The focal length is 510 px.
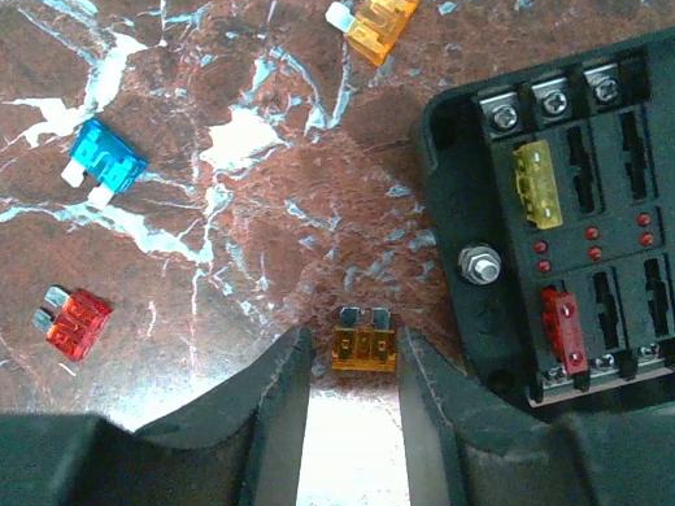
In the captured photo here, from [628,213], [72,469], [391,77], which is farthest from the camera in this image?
[391,77]

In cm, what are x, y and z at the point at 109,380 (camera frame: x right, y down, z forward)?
(-7.0, 3.9, 15.7)

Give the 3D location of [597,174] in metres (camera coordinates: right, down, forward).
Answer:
(0.059, -0.018, 0.115)

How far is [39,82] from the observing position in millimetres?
143

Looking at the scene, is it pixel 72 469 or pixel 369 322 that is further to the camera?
pixel 369 322

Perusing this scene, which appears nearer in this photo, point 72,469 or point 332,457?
point 72,469

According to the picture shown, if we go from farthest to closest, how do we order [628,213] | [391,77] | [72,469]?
1. [391,77]
2. [628,213]
3. [72,469]

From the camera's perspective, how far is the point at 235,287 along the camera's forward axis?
0.492 feet

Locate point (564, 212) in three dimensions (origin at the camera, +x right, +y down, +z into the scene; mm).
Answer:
(52, -9, 115)

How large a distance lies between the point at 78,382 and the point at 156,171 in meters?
0.070

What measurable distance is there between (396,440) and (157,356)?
0.254 ft

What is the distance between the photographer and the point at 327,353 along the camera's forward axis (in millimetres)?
152

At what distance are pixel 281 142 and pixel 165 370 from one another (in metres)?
0.077

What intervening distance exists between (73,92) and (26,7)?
0.024 metres

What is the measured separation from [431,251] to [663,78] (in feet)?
0.225

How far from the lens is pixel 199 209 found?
147 millimetres

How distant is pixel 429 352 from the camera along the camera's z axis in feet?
0.386

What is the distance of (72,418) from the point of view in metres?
0.037

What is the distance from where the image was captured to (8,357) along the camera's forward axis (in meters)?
0.157

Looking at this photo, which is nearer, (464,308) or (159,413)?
(464,308)

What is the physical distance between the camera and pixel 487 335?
0.442 ft

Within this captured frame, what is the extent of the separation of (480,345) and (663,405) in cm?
4.6

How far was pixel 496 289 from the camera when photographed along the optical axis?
132mm
